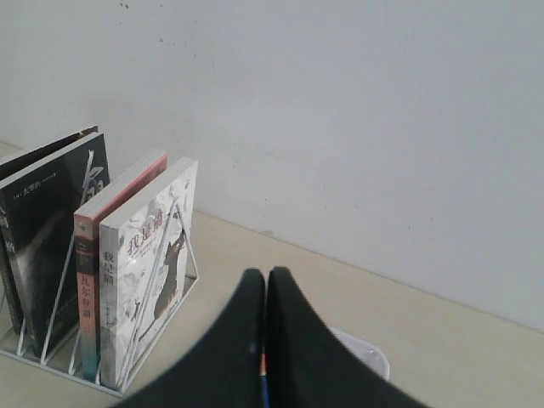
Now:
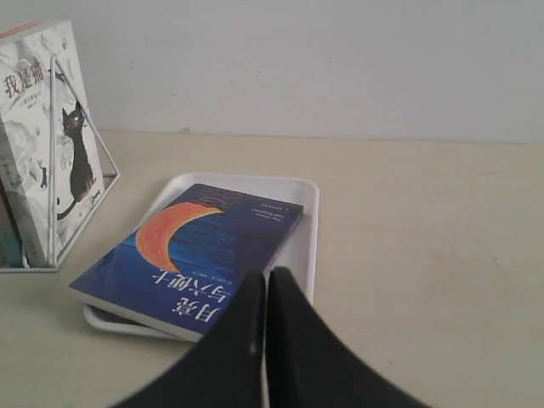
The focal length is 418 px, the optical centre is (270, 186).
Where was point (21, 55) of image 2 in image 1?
[149, 213]
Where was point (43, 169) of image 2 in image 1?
[137, 304]
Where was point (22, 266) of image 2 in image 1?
[94, 381]
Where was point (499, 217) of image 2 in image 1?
out of view
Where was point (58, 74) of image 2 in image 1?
[174, 213]
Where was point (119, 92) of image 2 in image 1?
[218, 184]
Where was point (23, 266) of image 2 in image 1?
[94, 381]
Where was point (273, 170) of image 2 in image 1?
[345, 316]
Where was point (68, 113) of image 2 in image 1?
[172, 243]
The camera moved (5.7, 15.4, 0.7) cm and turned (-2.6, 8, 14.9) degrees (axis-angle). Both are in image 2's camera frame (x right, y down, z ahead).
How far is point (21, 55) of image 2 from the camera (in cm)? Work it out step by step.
In image 1: (149, 213)
Lens distortion: small
With the camera's turn undone = (149, 213) rotated by (2.6, -8, -14.9) degrees = (93, 234)
Parallax in y = 234 - 55 = 179 px
Pixels from centre = 234 - 186 = 48 px
Depth = (focal length * move down - pixels from centre * move ahead) / parallax = (418 * 15.4 - 48 * 0.7) / 179 = (6437.2 - 33.6) / 179 = 6403.6 / 179 = 35.8 cm
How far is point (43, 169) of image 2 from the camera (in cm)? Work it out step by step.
In image 1: (137, 304)
Lens distortion: small
With the camera's turn undone = (137, 304) rotated by (2.6, -8, -14.9) degrees = (107, 328)
Parallax in y = 328 - 169 = 159 px
Pixels from centre = 328 - 186 = 142 px
Depth = (focal length * move down - pixels from centre * move ahead) / parallax = (418 * 15.4 - 142 * 0.7) / 159 = (6437.2 - 99.4) / 159 = 6337.8 / 159 = 39.9 cm
